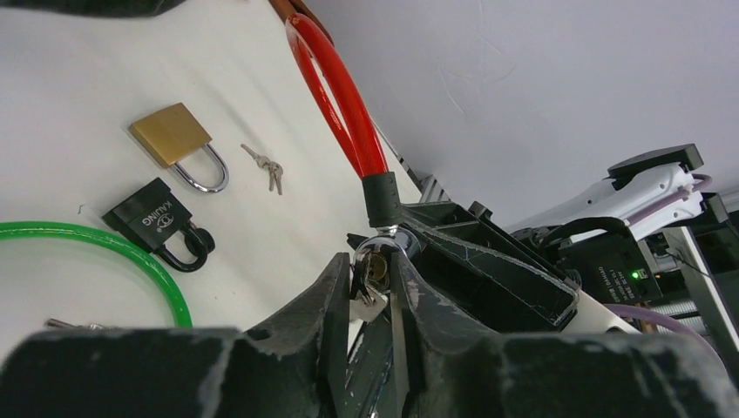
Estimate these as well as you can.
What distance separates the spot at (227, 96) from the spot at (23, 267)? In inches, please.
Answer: distance from the spot at (227, 96) to the spot at (23, 267) is roughly 11.4 inches
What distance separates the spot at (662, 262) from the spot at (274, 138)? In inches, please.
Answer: distance from the spot at (662, 262) to the spot at (274, 138) is roughly 38.9 inches
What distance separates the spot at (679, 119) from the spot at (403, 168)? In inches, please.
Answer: distance from the spot at (679, 119) to the spot at (403, 168) is roughly 20.0 inches
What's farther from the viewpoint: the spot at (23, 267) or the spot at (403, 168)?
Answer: Of the spot at (23, 267) and the spot at (403, 168), the one farther from the camera is the spot at (403, 168).
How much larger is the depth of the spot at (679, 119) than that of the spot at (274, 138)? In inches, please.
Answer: Compared with the spot at (274, 138), the spot at (679, 119) is farther from the lens by 5.2 inches.
